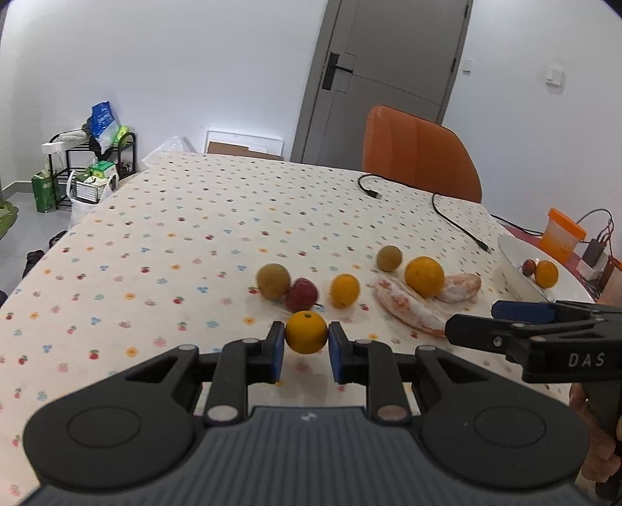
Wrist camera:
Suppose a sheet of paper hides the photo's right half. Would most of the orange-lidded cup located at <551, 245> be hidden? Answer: yes
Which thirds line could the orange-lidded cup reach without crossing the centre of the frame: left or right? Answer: right
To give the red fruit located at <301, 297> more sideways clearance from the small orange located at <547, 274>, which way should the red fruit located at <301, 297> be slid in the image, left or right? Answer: left
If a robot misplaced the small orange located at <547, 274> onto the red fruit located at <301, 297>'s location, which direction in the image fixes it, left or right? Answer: right
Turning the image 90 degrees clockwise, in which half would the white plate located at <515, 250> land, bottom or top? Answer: bottom
